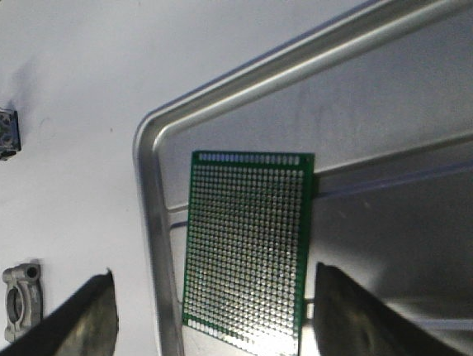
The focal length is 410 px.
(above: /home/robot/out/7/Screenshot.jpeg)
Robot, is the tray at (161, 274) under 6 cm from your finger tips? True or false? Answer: false
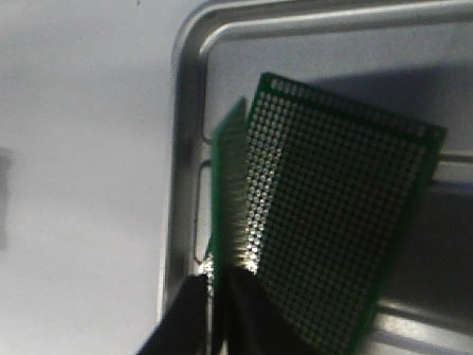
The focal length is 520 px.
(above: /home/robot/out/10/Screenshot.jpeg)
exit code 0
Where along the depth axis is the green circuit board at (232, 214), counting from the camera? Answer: 12.4 cm
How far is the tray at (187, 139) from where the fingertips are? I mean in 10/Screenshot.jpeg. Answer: 8.2 cm
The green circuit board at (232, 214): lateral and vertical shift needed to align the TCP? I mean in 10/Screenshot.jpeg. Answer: 0.3 cm to the right / 1.7 cm up
